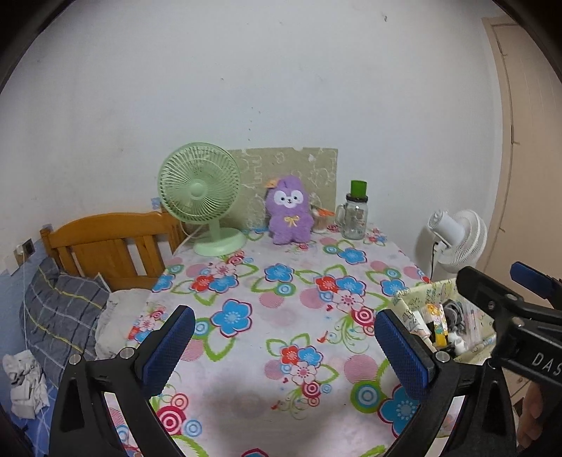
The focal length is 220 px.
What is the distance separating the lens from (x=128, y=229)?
0.69 metres

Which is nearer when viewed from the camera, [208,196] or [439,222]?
[208,196]

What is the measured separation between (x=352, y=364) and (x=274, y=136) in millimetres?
664

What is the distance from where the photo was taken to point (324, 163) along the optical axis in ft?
2.31

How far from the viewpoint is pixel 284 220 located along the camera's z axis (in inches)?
25.36

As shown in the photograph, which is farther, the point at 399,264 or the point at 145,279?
the point at 145,279

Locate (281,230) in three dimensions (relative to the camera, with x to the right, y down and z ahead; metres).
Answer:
(-0.005, -0.045, 0.648)

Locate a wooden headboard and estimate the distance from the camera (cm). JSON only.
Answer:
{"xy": [105, 242], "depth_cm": 69.4}

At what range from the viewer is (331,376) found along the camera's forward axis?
0.28 metres

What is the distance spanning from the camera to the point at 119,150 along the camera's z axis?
22.57 inches

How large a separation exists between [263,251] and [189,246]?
0.26 metres

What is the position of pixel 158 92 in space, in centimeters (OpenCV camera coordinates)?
(-42.7, -52.2, 50.8)

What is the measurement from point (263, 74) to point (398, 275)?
727 millimetres

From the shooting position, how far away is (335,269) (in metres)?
0.54

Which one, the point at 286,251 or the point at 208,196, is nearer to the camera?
the point at 208,196

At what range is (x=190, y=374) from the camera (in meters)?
0.28

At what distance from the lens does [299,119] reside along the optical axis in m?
0.62

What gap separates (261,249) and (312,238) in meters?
0.17
